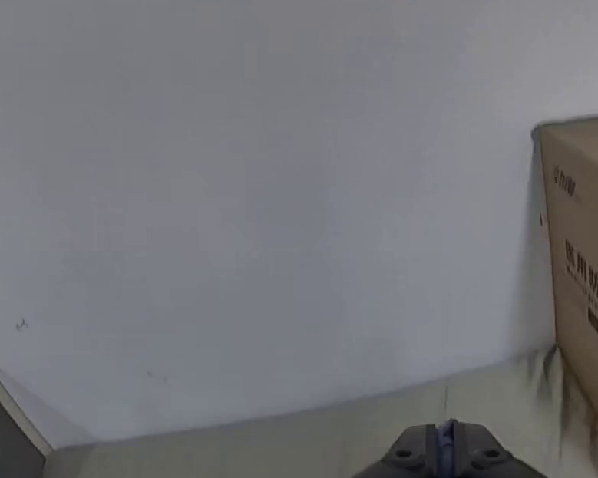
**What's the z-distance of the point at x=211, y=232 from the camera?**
84.4 cm.

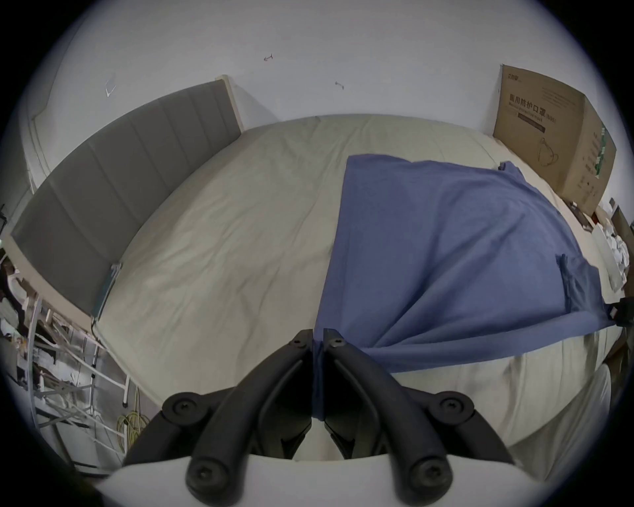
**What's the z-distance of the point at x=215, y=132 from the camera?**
67.5 cm.

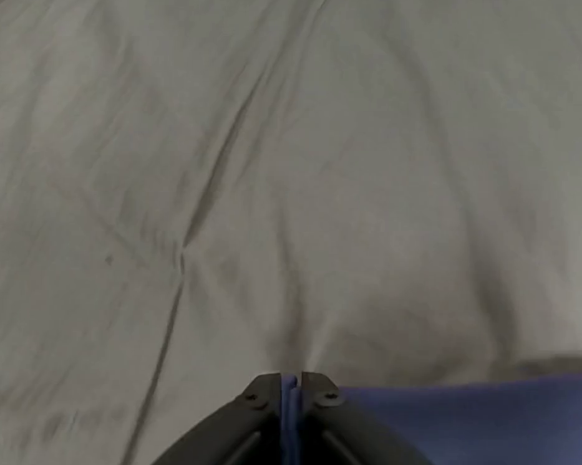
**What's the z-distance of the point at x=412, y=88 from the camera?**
20.0 cm.

